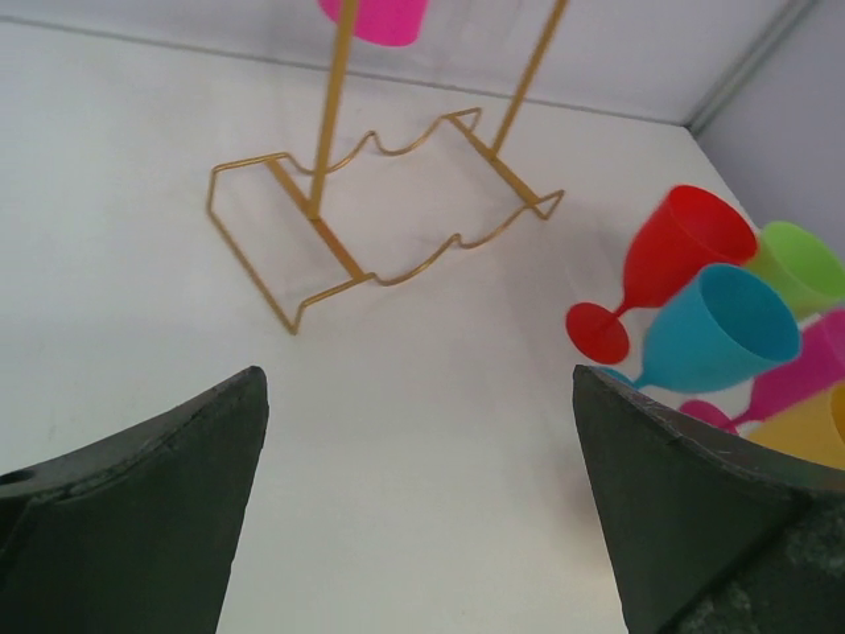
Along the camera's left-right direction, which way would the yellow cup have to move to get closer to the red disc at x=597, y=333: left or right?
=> left
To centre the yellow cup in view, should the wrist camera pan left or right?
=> right
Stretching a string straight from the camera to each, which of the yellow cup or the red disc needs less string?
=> the yellow cup
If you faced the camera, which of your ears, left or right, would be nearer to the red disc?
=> left
